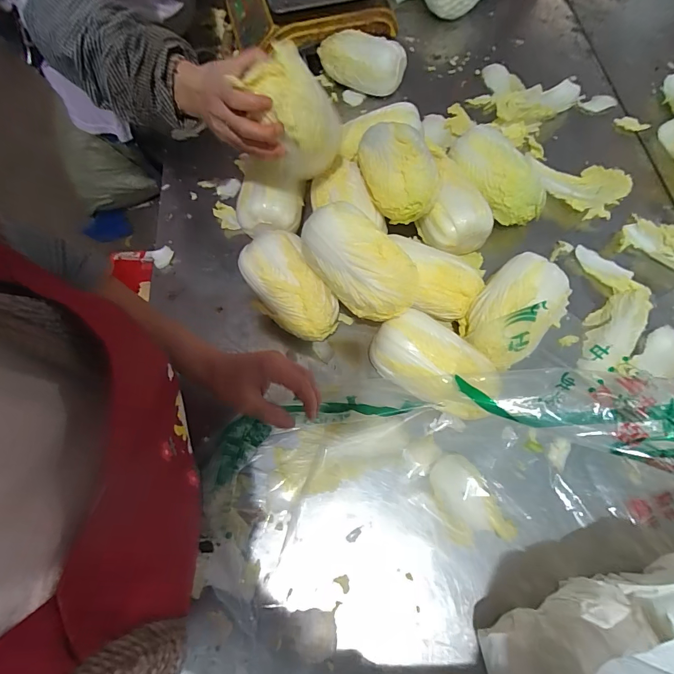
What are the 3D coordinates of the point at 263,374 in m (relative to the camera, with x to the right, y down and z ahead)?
(-0.073, 0.037, 0.383)

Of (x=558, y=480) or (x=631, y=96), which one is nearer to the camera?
(x=558, y=480)

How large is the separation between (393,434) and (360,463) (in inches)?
2.36

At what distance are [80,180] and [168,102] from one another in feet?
4.861

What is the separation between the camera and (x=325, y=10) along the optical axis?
750 mm

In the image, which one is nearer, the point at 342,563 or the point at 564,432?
the point at 564,432

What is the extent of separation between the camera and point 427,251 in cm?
57.3

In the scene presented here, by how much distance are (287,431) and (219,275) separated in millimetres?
292

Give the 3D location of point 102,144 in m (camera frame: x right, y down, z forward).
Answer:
(-0.974, -0.798, 1.609)

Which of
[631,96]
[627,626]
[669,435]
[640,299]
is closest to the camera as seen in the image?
[627,626]

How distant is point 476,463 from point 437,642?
0.211 metres

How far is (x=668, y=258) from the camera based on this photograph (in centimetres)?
63.7

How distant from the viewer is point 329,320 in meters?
0.552

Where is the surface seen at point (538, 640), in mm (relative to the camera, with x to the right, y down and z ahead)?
(187, 282, 358)

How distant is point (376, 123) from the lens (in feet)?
2.038

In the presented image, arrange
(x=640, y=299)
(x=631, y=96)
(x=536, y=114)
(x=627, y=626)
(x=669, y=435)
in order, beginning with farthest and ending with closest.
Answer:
1. (x=631, y=96)
2. (x=536, y=114)
3. (x=640, y=299)
4. (x=669, y=435)
5. (x=627, y=626)

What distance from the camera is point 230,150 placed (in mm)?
740

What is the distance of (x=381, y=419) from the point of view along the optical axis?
1.740 feet

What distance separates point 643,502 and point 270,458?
0.488 meters

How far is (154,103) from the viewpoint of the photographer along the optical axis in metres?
0.490

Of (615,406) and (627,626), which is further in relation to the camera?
(615,406)

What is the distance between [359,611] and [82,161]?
75.41 inches

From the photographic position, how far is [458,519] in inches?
19.21
